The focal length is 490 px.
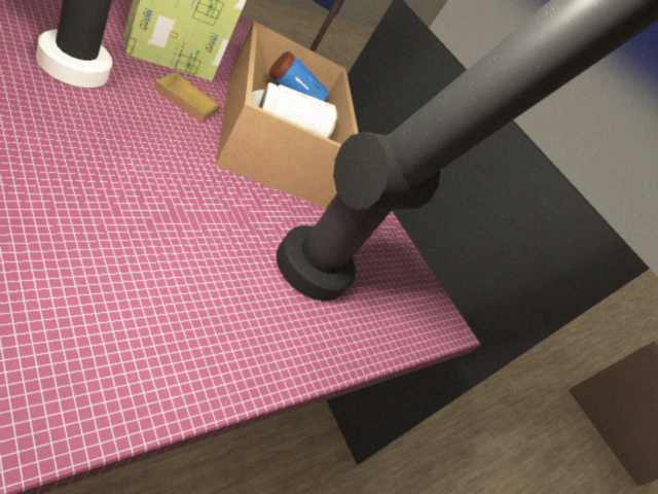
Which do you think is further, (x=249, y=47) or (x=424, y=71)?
(x=424, y=71)

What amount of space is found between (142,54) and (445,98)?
1.933 feet

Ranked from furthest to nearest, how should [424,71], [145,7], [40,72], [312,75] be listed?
[424,71], [312,75], [145,7], [40,72]

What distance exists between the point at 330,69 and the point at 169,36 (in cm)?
30.8

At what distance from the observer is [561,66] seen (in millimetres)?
425

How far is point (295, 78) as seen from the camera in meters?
0.91

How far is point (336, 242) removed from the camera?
64.0 centimetres

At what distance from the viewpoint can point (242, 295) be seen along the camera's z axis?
624 millimetres

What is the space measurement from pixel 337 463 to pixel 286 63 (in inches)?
47.28

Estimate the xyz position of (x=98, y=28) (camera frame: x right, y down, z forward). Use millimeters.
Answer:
(-324, -307, 686)

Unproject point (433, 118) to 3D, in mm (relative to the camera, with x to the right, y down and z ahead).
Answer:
(109, -133, 508)

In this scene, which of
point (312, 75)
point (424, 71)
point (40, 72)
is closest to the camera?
point (40, 72)

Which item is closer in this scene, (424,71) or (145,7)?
(145,7)

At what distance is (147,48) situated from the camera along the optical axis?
2.753ft

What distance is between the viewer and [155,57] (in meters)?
0.85

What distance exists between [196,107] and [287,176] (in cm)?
20.8

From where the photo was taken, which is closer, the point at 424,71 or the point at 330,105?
the point at 330,105

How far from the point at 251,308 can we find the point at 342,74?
0.55m

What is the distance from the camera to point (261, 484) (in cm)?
136.5

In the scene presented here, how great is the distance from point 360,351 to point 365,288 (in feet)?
0.40

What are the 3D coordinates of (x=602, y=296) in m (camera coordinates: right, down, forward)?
(0.557, 0.101, 0.991)

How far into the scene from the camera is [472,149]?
120.1 cm

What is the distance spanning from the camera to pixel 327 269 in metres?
0.67
